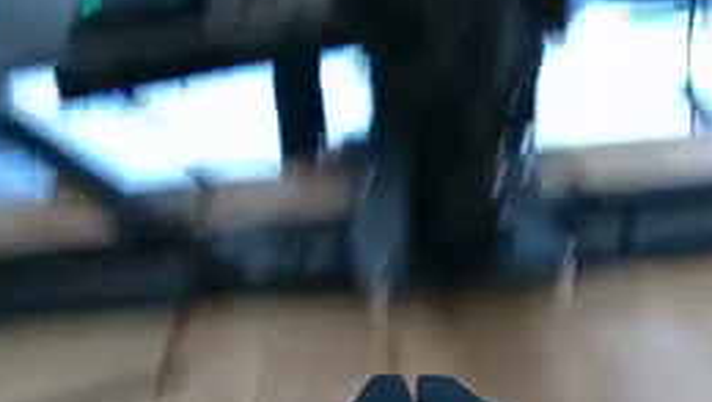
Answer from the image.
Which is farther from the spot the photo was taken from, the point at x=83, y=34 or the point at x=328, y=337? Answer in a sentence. Looking at the point at x=83, y=34 and the point at x=328, y=337, the one further back is the point at x=83, y=34.
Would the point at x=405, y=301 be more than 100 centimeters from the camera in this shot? No.
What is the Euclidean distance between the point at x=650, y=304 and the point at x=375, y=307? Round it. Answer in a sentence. distance from the point at x=650, y=304 to the point at x=375, y=307 is roughly 15 centimeters
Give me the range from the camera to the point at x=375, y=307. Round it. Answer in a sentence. In camera coordinates, the point at x=375, y=307 has a depth of 51 centimeters.
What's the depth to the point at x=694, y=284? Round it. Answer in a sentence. Looking through the camera, the point at x=694, y=284 is about 51 centimeters away.
